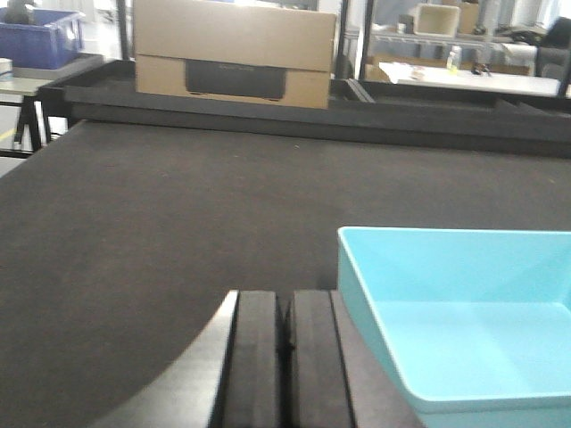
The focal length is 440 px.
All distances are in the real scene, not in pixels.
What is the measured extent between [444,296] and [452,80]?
2.013 meters

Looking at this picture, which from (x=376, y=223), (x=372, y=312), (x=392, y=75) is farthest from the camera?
(x=392, y=75)

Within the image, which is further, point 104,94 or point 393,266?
point 104,94

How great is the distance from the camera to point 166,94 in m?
1.050

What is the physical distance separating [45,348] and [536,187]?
2.998 ft

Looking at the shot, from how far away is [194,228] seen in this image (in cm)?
66.3

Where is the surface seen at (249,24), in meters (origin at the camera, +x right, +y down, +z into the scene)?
(-0.058, -0.385, 1.001)

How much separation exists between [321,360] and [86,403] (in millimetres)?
374

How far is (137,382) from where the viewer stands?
410 millimetres

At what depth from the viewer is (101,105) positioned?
3.439 ft

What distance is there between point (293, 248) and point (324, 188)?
22.7 centimetres

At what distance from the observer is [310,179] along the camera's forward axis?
86.5cm

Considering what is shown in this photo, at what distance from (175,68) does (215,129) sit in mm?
168

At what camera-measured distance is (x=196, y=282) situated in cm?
54.9

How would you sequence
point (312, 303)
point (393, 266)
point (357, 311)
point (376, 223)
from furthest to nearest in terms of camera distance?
1. point (376, 223)
2. point (393, 266)
3. point (357, 311)
4. point (312, 303)

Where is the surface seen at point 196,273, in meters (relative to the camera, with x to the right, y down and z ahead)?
(-0.100, 0.100, 0.564)

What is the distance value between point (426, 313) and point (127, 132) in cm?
76.6

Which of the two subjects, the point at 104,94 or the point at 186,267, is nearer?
the point at 186,267

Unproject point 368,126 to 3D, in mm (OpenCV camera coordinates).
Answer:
(230, -170, 1088)

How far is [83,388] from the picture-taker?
400 mm

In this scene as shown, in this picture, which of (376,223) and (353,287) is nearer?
(353,287)

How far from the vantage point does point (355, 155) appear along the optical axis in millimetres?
1009

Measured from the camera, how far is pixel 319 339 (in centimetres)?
9.5
